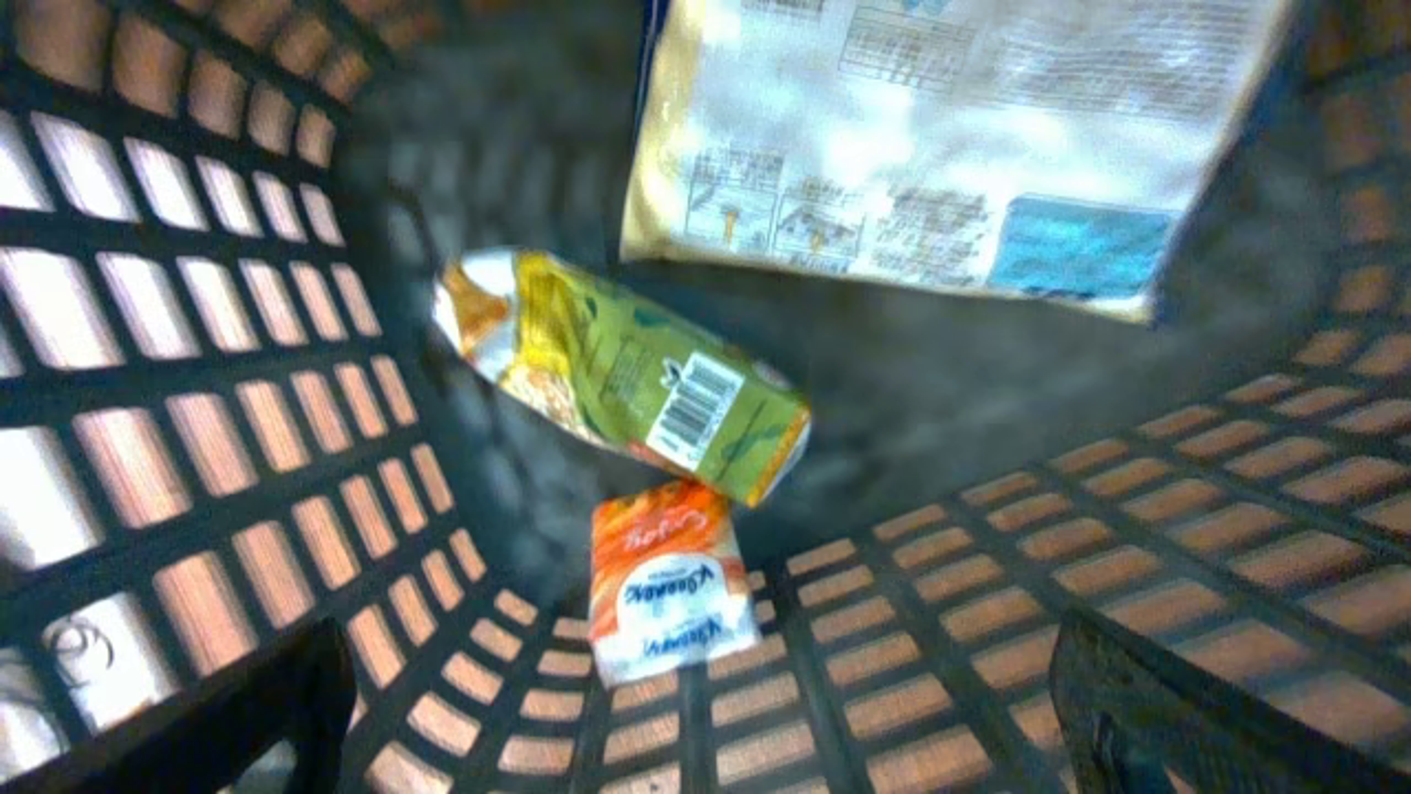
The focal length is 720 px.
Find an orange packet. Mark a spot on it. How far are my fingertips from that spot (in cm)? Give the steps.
Where the fingertips would meet: at (701, 652), depth ≈ 9.5 cm
Orange packet: at (669, 603), depth ≈ 23.0 cm
Ahead = object depth - fingertip depth = 23.0 - 9.5 = 13.5 cm
Right of the fingertips ≈ -1.2 cm
Down from the fingertips ≈ 3.2 cm
Straight-line distance = √(ahead² + right² + down²) = √(13.5² + (-1.2)² + 3.2²) = 13.9 cm
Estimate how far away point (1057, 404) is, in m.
0.294
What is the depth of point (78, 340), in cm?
14.7
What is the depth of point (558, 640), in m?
0.268
